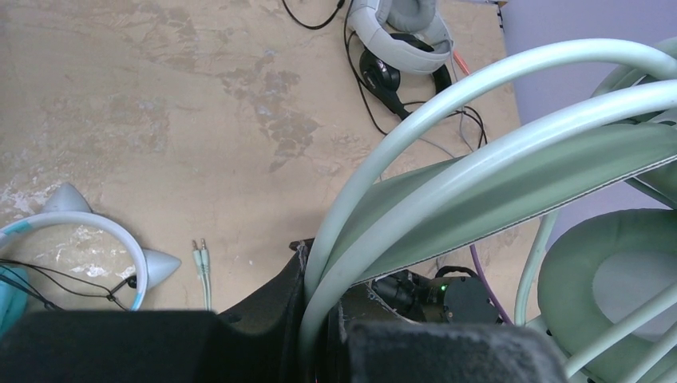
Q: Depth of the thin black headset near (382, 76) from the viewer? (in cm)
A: I'd estimate 56.8 centimeters.
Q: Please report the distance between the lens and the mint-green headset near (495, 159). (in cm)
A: It's 7.9 centimeters away.
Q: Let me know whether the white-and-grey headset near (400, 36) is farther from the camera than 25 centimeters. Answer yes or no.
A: yes
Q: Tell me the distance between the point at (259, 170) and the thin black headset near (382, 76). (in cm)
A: Just about 25.4 centimeters.
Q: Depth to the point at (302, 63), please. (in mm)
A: The point at (302, 63) sits about 578 millimeters away.
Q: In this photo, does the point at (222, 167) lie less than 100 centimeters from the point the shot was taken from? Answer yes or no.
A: yes
